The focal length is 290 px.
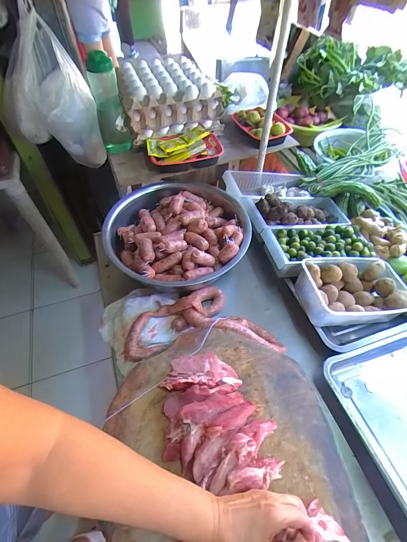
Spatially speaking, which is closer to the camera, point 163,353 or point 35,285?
point 163,353

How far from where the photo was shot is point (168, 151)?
33.23 inches

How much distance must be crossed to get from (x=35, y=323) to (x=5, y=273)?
36.8 cm

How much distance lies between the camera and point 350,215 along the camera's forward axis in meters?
0.904

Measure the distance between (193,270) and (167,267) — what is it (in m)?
0.069

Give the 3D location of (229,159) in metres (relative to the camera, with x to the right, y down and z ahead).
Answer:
(0.080, -0.349, 0.898)

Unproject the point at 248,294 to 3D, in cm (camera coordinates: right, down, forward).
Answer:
(12.3, 6.3, 79.0)

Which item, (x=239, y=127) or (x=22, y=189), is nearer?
(x=239, y=127)

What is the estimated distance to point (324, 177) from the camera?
0.901 meters

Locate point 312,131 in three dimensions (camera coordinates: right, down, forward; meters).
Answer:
(0.417, -0.536, 1.101)

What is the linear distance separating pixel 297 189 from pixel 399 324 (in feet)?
1.604

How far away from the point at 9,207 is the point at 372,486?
1813mm

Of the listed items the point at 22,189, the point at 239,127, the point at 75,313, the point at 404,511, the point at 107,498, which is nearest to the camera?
the point at 107,498

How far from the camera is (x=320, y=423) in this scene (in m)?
0.500

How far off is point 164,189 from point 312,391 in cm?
65.1

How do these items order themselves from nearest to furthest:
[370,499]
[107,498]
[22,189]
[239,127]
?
[107,498] → [370,499] → [239,127] → [22,189]

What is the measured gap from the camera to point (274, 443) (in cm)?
48.0

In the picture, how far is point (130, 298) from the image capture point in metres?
0.728

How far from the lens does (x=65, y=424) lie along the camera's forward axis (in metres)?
0.316

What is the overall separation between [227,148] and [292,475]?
89.0 cm

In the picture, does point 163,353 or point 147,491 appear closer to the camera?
point 147,491

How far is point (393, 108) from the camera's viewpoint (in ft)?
3.709

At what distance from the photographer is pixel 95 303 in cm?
151.4
